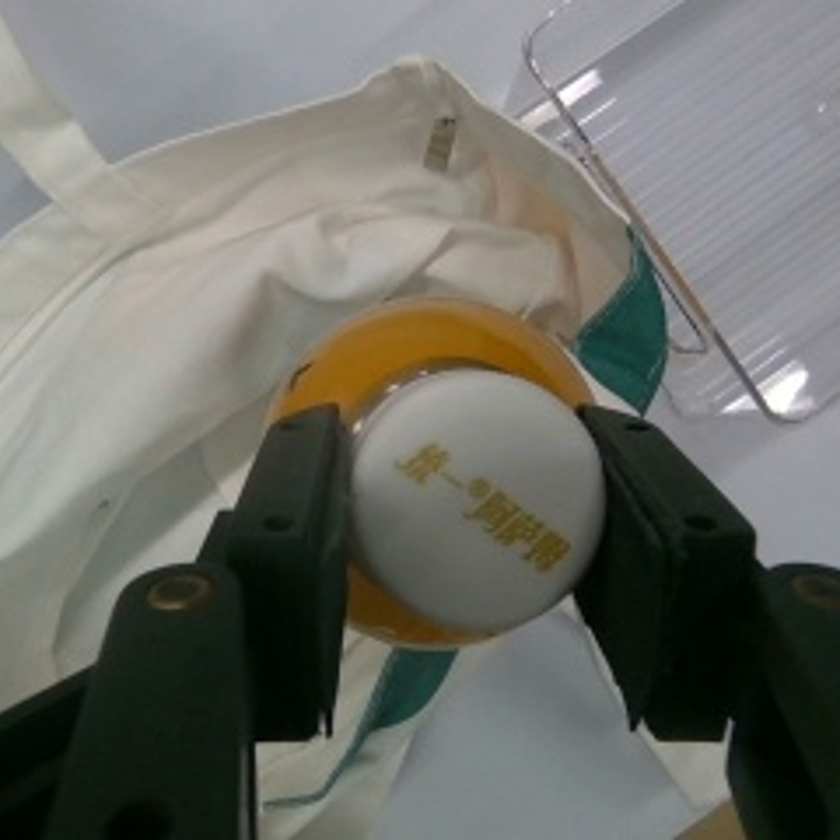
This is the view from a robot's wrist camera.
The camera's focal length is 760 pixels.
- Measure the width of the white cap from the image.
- About 1.2 inches.
